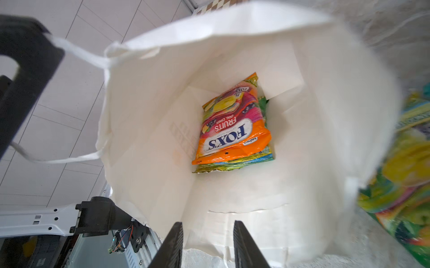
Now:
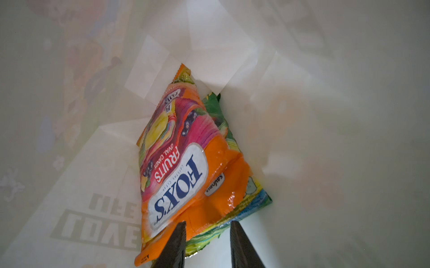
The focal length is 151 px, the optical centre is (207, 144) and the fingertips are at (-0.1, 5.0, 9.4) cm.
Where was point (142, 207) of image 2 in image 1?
[200, 140]
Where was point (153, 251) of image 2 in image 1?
[204, 160]
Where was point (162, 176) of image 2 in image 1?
[219, 129]
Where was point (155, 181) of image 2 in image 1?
[214, 130]
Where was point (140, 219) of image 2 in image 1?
[197, 146]
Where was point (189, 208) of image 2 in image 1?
[232, 147]
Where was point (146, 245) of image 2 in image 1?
[199, 157]
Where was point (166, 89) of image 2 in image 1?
[239, 83]
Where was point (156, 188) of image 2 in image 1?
[213, 134]
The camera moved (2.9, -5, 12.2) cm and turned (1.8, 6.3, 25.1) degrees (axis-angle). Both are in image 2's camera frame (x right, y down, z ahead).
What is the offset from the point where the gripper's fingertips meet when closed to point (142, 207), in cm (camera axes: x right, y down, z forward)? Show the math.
Same point in image 1: (200, 140)
Lens distortion: small, but non-square pixels can throw off triangulation
Depth by eye ~ 17.4 cm
Right of the camera ~ -7.4 cm
Down from the camera ~ 6.7 cm
From the fingertips = (right, down, depth) - fingertips = (-7.4, 6.7, 17.4) - (-0.1, 5.0, 9.4) = (-7.3, 1.7, 8.0) cm
Would the fingertips close on that exact spot? no
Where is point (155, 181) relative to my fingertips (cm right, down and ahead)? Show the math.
Same point in image 1: (214, 130)
Lens distortion: small, but non-square pixels can throw off triangulation
Depth by eye ~ 16.7 cm
Right of the camera ~ -5.7 cm
Down from the camera ~ 3.8 cm
From the fingertips = (right, down, depth) - fingertips = (-5.7, 3.8, 16.7) - (-0.1, 5.0, 9.4) = (-5.6, -1.2, 7.3) cm
Would the fingertips close on that exact spot? no
